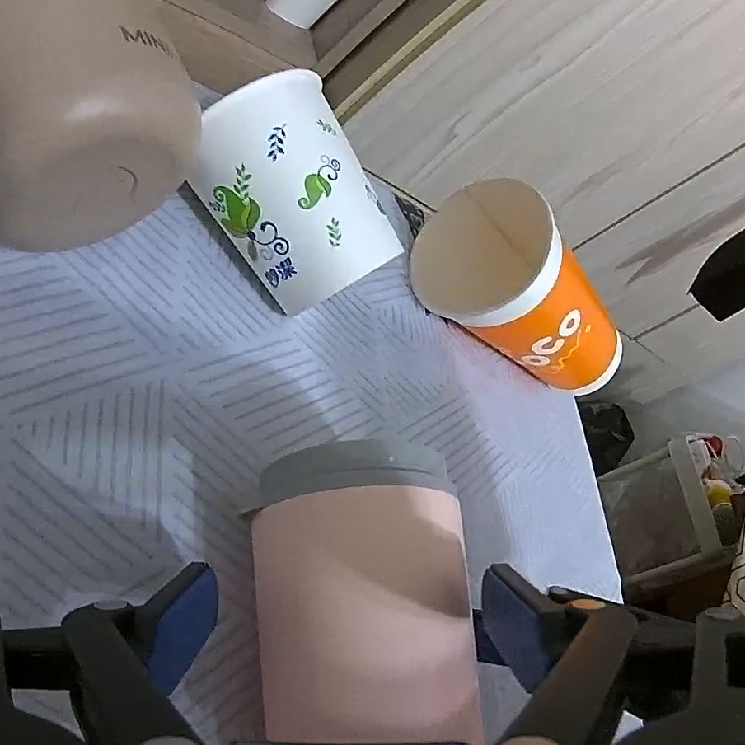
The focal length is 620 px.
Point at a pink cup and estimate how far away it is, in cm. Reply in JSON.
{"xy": [368, 597], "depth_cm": 13.6}
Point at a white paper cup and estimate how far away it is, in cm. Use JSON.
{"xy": [294, 187], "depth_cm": 19.9}
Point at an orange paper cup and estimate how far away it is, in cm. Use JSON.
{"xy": [520, 284], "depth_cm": 27.6}
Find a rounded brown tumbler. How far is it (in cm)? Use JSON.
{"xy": [49, 96], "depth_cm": 12.0}
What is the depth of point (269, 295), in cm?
24.3
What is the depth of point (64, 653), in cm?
8.5
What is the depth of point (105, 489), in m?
0.17
